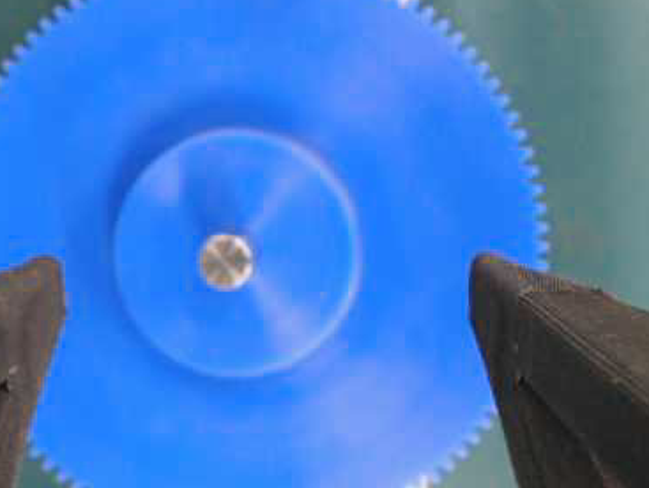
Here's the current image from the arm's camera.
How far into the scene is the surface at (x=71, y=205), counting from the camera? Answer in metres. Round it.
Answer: 0.28
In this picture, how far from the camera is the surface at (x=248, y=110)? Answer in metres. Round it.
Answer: 0.28
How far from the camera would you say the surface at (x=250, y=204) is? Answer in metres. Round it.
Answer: 0.28
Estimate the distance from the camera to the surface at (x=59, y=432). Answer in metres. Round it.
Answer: 0.29
